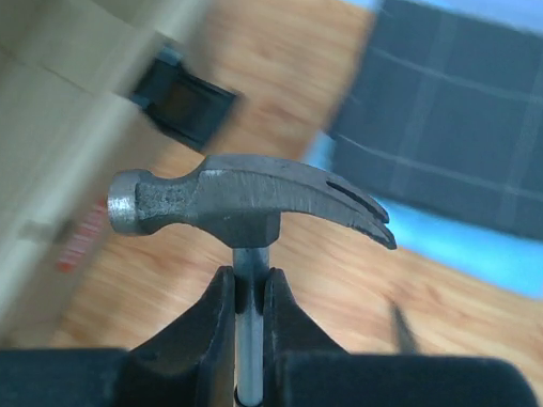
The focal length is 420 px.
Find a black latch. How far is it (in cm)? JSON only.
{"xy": [185, 105], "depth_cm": 30.0}
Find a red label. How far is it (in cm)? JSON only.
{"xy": [80, 243], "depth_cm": 37.2}
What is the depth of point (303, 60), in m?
0.448
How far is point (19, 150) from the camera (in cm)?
44.5
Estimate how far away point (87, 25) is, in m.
0.455
